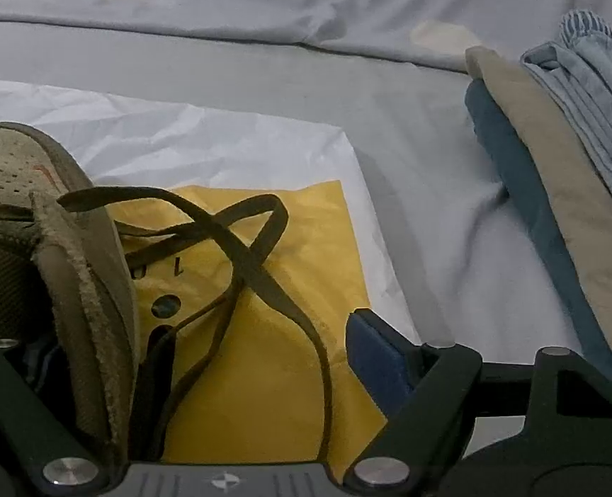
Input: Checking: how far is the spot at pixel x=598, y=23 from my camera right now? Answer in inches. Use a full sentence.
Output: The spot at pixel x=598, y=23 is at a depth of 14.4in.
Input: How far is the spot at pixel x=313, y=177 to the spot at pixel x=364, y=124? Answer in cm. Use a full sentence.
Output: As the crow flies, the spot at pixel x=313, y=177 to the spot at pixel x=364, y=124 is 16.0cm.
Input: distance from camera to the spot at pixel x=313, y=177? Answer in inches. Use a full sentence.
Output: The spot at pixel x=313, y=177 lies at roughly 11.0in from the camera.
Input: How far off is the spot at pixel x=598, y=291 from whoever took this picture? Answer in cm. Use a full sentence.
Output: The depth of the spot at pixel x=598, y=291 is 26.5cm.
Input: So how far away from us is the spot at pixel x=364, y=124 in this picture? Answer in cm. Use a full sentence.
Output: The distance from the camera to the spot at pixel x=364, y=124 is 42.0cm.
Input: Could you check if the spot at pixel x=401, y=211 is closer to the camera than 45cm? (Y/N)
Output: Y
